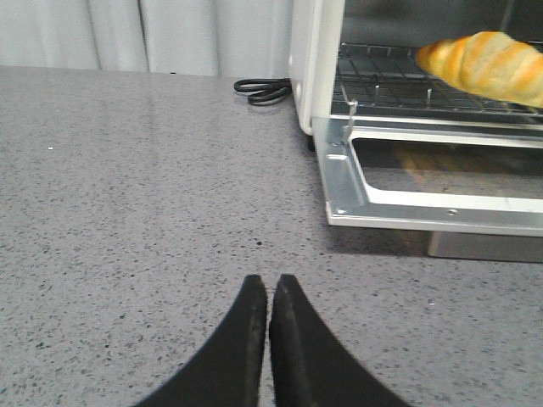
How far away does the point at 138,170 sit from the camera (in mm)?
383

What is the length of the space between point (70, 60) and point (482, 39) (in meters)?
0.555

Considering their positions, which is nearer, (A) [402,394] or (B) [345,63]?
(A) [402,394]

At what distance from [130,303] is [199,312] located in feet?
0.137

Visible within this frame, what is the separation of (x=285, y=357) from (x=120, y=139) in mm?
401

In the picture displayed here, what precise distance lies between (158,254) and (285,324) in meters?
0.216

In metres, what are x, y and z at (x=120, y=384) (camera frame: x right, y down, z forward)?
(-0.073, 0.095, 0.203)

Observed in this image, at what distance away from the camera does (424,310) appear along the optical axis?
0.256 m

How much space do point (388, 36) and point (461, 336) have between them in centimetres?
42.0

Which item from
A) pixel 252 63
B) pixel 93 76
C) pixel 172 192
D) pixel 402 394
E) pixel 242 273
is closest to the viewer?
pixel 402 394

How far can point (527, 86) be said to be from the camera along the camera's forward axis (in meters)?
0.347

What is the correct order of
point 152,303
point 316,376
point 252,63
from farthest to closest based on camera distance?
1. point 252,63
2. point 152,303
3. point 316,376

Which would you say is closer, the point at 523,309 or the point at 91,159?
the point at 523,309

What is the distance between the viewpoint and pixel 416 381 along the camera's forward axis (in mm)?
214

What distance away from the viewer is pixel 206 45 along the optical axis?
633 millimetres

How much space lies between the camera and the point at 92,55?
0.629 metres

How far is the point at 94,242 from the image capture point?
0.958 ft

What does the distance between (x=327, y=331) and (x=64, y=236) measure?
26.5 centimetres

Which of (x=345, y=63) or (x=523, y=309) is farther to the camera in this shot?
(x=345, y=63)

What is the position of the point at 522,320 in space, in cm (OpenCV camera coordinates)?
(15.0, 8.1, 25.3)

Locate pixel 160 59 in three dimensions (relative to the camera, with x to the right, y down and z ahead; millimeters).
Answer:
(-169, -193, 638)

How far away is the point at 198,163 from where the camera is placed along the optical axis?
1.322ft

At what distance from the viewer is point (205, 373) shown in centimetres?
6.8
